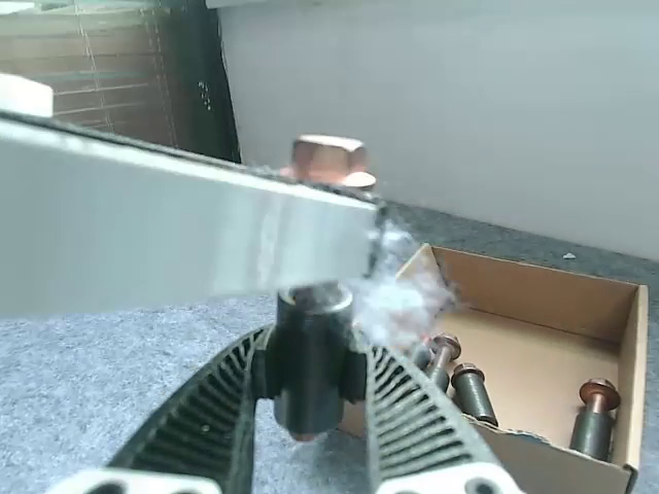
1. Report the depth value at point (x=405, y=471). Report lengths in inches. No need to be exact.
Maybe 3 inches.
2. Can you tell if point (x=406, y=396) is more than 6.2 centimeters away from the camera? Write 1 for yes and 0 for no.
1
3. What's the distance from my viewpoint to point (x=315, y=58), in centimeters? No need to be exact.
Depth: 59 centimeters.
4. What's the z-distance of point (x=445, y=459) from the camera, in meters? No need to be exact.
0.08 meters from the camera.
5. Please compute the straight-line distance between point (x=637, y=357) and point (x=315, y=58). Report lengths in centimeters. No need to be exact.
About 49 centimeters.
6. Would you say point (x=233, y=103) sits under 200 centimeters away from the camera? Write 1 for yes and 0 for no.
1
